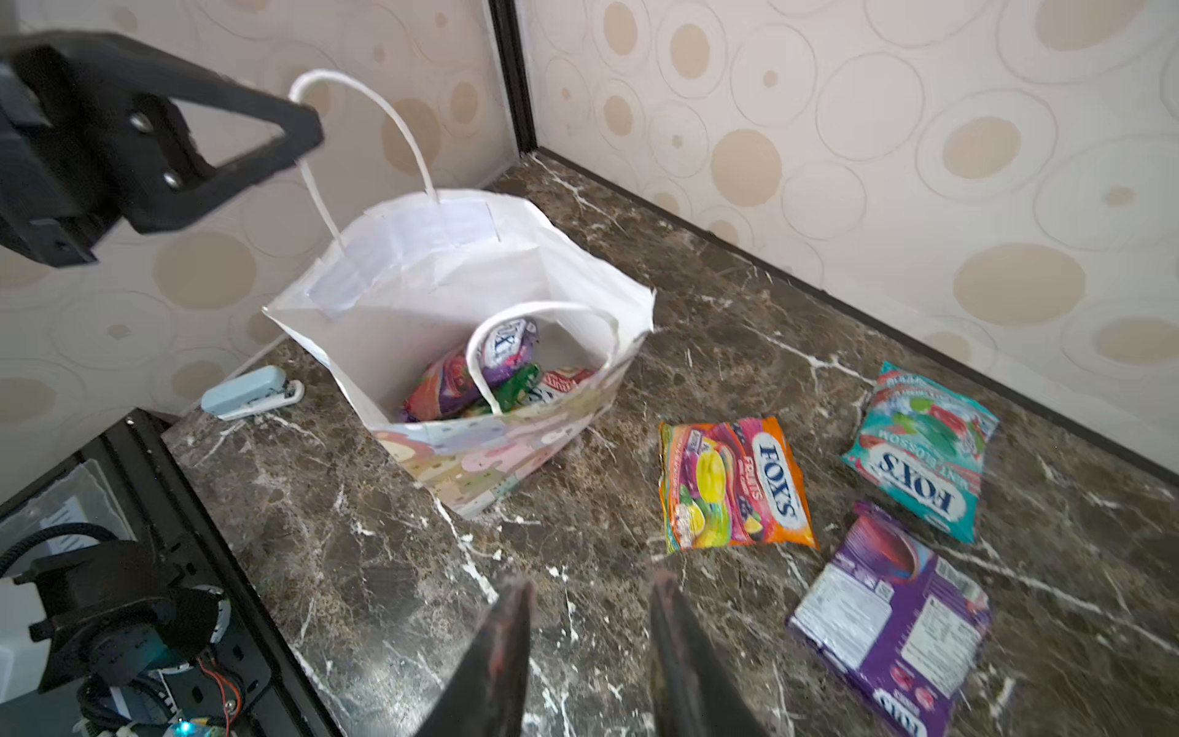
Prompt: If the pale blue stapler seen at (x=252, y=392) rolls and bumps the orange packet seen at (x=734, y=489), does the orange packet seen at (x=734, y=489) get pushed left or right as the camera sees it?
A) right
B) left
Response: A

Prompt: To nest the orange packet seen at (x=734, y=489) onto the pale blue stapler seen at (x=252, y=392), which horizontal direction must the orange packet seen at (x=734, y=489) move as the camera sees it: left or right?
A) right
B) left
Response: B

